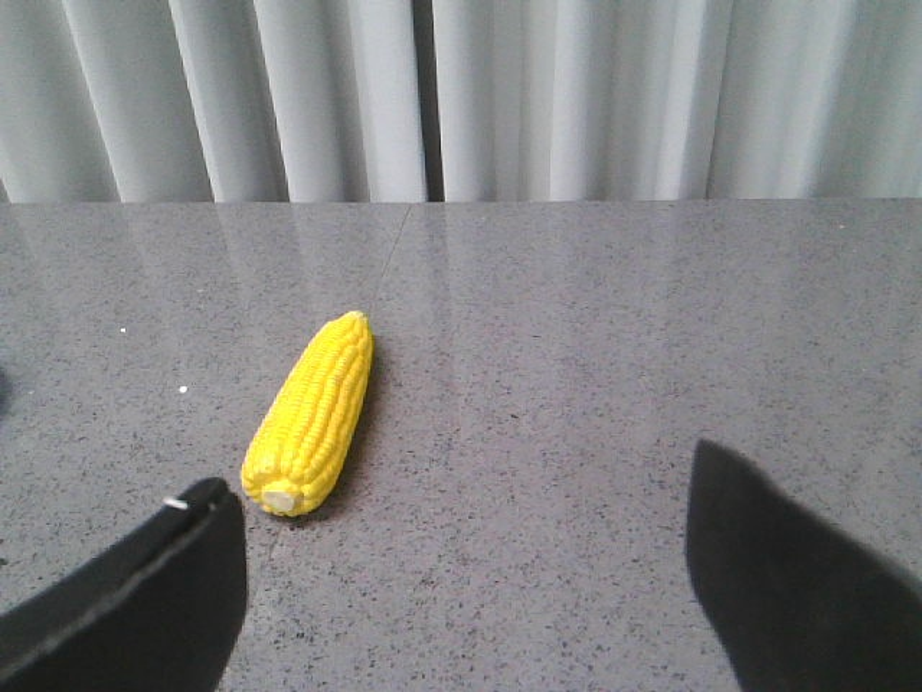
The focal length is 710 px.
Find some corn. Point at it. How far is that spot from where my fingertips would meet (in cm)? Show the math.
Where the fingertips would meet: at (474, 524), depth ≈ 11.7 cm
Corn: at (296, 454), depth ≈ 36.9 cm
Forward = object depth - fingertip depth = 36.9 - 11.7 = 25.2 cm
Right of the fingertips ≈ -8.6 cm
Down from the fingertips ≈ 3.3 cm
Straight-line distance = √(forward² + right² + down²) = √(25.2² + (-8.6)² + 3.3²) = 26.8 cm
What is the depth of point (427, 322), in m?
0.559
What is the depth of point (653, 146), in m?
0.725
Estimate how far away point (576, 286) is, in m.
0.596
